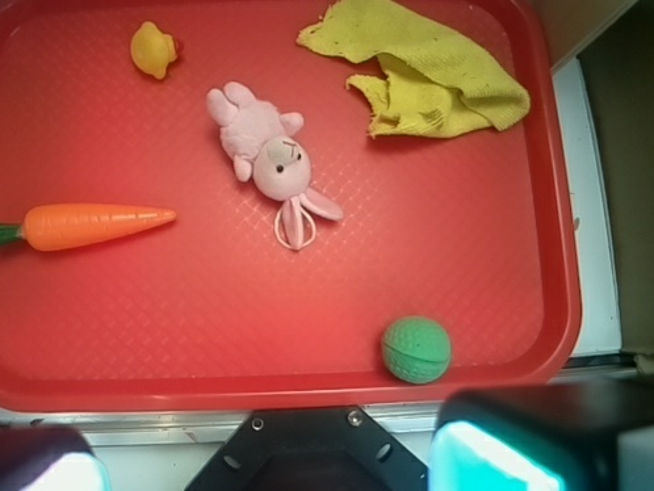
(1) Depth estimate for the pink plush bunny located at (269,162), please. Reply in plain English.
Solution: It's about 264mm away.
(2) The crumpled yellow cloth located at (428,70) is how far from the spot at (162,76)? Reply in plain English.
Solution: Just about 178mm.
(3) What depth would a depth sensor at the camera report for the green ball located at (415,351)? Reply in plain English.
Solution: Depth: 261mm.
(4) How far away from the viewer does the small yellow-orange toy located at (155,50) sit? Reply in plain English.
Solution: 277mm or so.
(5) For this image, determine the depth of the spot at (162,76). Reply in plain English.
Solution: Roughly 286mm from the viewpoint.
